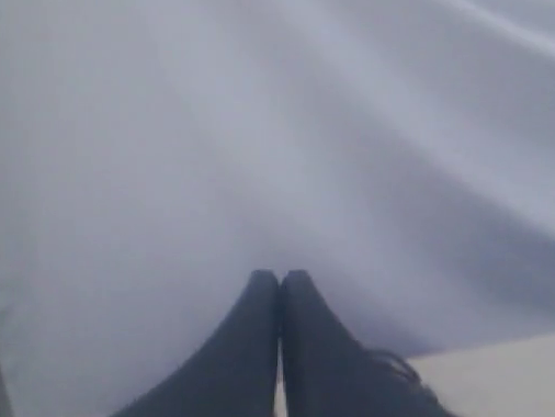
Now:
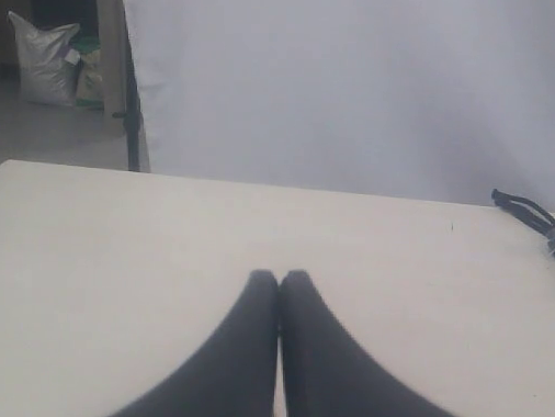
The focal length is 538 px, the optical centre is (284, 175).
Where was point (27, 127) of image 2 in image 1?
out of view
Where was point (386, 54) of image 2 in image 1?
[235, 232]
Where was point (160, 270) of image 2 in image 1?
out of view
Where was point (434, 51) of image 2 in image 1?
[277, 220]
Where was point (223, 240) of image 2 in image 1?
out of view
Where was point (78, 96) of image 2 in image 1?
out of view
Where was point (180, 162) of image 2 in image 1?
[43, 385]
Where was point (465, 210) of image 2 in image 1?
hidden
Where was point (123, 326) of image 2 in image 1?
out of view
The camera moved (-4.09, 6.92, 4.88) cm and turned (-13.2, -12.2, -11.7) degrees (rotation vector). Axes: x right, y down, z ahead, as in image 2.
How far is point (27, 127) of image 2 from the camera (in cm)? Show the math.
Match in image 1: out of view, so can't triangulate
Depth by eye: about 243.0 cm
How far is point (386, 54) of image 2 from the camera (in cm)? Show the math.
Match in image 1: (235, 232)
Lens distortion: small
Corrected for the turn = (235, 232) rotated by (13.2, 12.2, 11.7) degrees = (352, 108)
Shift in y = 108 - 54 = 54 px
Pixels from centre = 108 - 175 = -67 px
Depth = (focal length * move down - pixels from centre * move ahead) / shift = (538 * 6.92 - (-67) * 4.88) / 54 = (3722.96 - (-326.96)) / 54 = 4049.92 / 54 = 75.0 cm
